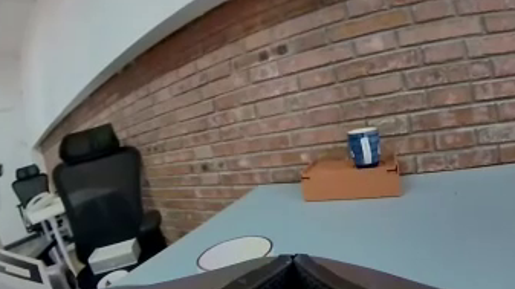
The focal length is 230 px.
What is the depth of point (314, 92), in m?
0.69
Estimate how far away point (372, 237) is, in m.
0.38
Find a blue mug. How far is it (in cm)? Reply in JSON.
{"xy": [362, 147], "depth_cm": 51.1}
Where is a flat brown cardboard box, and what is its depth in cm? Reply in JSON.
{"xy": [352, 181], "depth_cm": 53.3}
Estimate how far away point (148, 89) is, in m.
1.02
